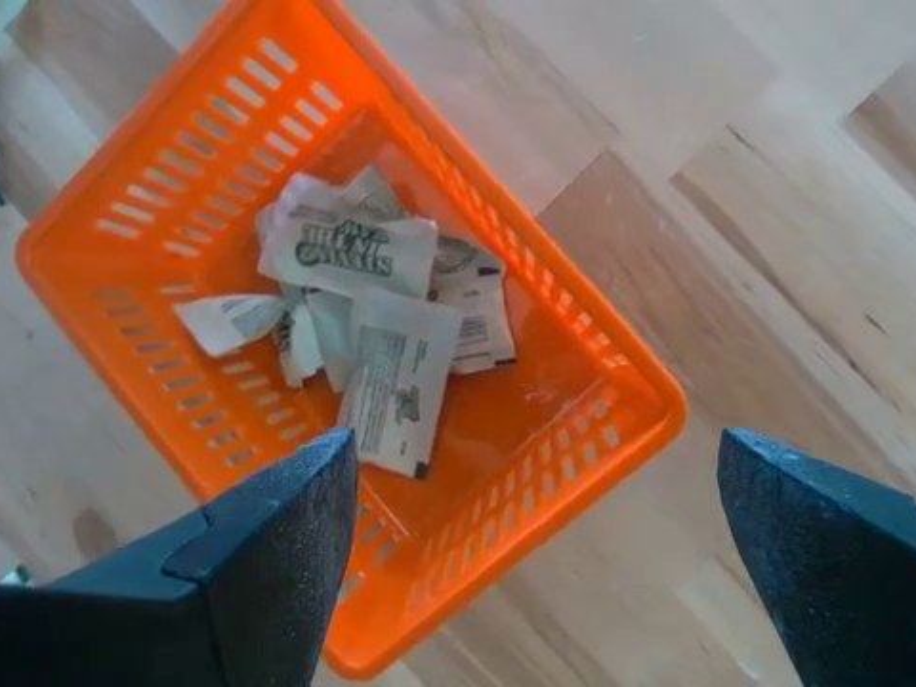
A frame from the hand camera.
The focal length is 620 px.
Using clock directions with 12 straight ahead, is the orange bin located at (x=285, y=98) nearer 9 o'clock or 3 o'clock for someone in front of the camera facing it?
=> 3 o'clock
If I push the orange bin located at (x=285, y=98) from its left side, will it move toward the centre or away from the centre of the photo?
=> Toward the centre
